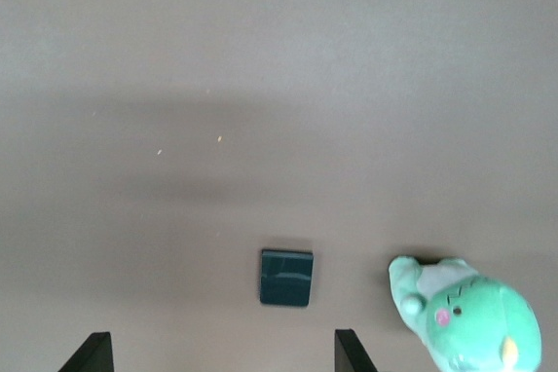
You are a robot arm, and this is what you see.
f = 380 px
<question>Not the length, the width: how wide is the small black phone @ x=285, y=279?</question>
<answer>7.0 centimetres</answer>
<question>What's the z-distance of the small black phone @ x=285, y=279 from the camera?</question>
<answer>52.6 centimetres</answer>
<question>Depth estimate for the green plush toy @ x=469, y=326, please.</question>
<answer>36.1 centimetres</answer>
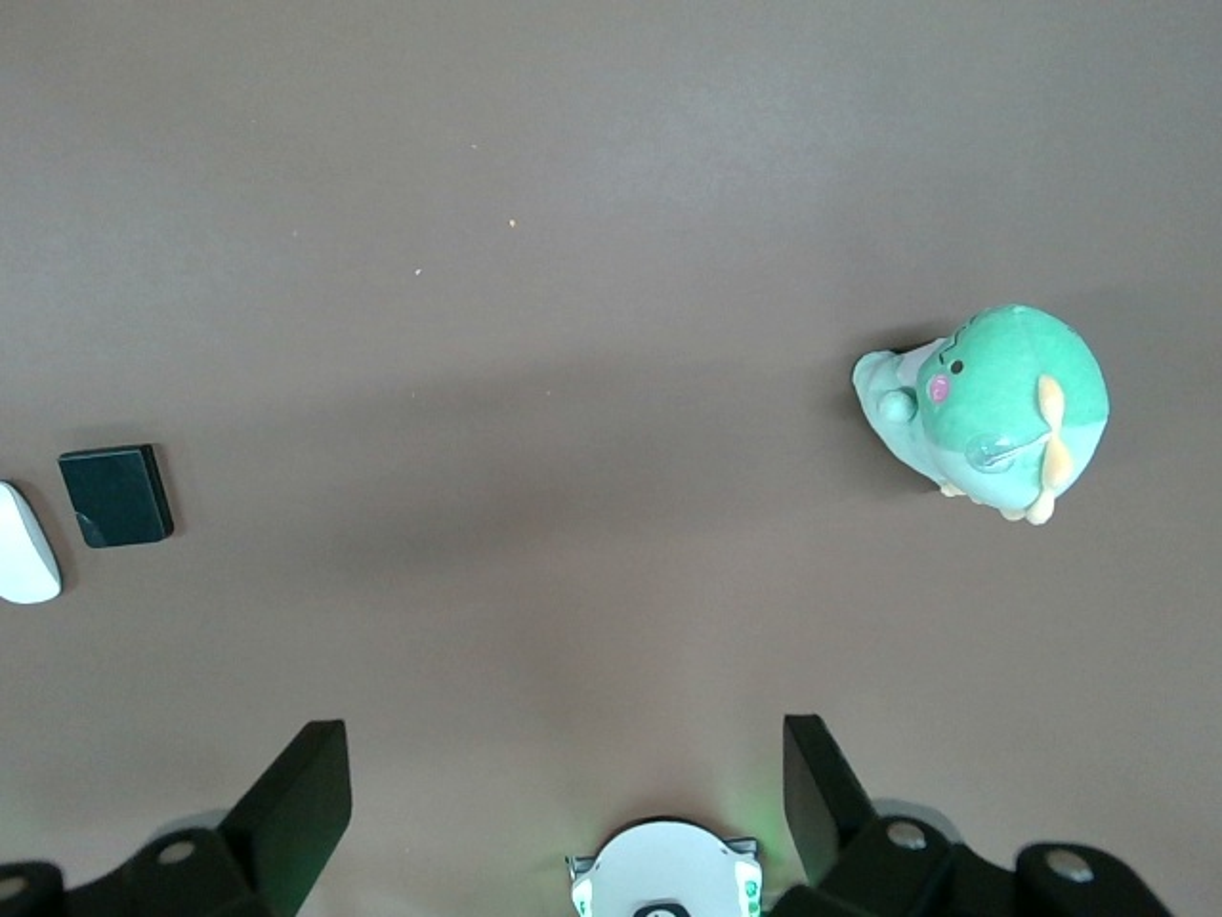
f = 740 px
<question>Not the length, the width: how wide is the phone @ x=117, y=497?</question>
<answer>7.8 centimetres</answer>
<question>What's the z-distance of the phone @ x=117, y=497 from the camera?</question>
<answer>61.1 centimetres</answer>
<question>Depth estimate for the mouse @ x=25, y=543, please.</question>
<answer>62.7 centimetres</answer>
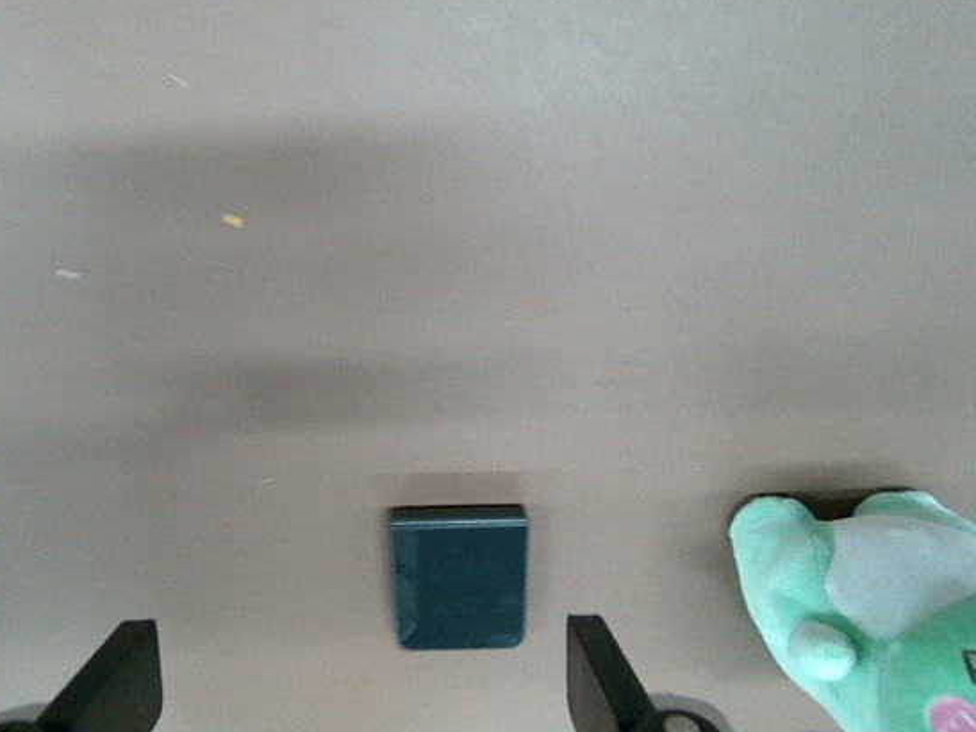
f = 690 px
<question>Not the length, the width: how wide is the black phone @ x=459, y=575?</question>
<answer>7.1 centimetres</answer>
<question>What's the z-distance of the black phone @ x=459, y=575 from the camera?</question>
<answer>36.3 centimetres</answer>
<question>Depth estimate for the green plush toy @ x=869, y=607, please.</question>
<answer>27.2 centimetres</answer>
